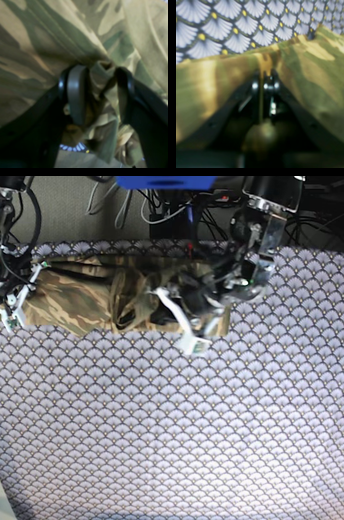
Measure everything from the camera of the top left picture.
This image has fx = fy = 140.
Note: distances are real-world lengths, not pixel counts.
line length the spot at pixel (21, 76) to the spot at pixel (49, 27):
4 cm
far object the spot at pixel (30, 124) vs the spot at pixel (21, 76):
the spot at pixel (21, 76)
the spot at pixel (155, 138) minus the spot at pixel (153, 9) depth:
-3 cm
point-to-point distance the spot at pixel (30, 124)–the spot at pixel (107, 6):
8 cm
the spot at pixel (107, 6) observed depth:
9 cm
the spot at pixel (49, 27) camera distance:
9 cm
